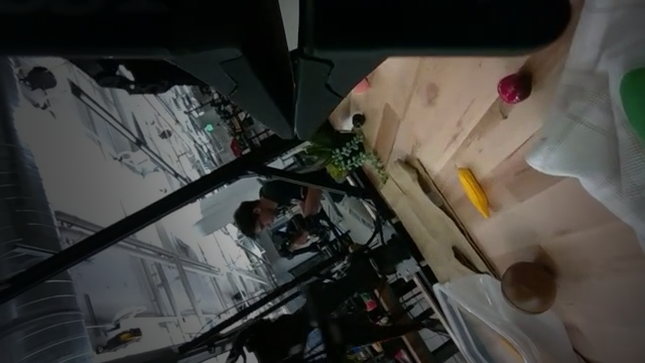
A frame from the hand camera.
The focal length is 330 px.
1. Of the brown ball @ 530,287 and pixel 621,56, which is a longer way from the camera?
the brown ball @ 530,287
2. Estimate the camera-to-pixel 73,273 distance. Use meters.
I'd estimate 2.9m.
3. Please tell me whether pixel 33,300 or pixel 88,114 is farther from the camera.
Pixel 88,114 is farther.
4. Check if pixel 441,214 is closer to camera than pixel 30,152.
yes
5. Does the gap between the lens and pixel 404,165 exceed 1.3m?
no
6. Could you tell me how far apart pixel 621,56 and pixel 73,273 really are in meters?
3.7m or so.
